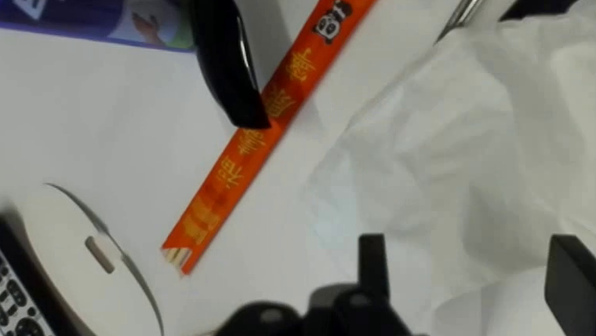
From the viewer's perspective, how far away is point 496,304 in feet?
0.95

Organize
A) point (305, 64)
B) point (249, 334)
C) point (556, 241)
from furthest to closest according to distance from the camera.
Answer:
point (305, 64) > point (556, 241) > point (249, 334)

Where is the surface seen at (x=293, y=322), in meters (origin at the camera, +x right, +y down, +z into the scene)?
(-0.001, 0.032, 0.116)

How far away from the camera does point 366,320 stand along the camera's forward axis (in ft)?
0.38

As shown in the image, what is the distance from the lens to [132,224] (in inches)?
15.78

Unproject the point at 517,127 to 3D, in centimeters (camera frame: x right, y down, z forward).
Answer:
(7.3, -1.3, 18.5)

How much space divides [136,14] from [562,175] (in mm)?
209

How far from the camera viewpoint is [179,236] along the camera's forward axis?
38.1 centimetres

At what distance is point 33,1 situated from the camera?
244 millimetres

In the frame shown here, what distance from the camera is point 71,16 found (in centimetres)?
26.2

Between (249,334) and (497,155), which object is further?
(497,155)

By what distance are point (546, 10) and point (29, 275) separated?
1.276ft

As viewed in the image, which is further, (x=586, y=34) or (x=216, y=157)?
(x=216, y=157)

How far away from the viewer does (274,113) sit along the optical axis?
0.33m

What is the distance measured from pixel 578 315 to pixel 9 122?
421 mm

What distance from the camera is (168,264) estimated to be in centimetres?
39.0

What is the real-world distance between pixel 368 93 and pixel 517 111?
0.13 metres

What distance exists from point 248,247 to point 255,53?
0.12 m

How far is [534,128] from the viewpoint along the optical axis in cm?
18.5

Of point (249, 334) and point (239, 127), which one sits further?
point (239, 127)

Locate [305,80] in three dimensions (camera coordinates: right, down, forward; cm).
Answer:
(0.5, -4.8, 32.0)

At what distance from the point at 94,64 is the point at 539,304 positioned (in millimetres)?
312

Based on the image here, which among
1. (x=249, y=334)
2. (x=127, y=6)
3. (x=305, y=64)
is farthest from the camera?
(x=305, y=64)
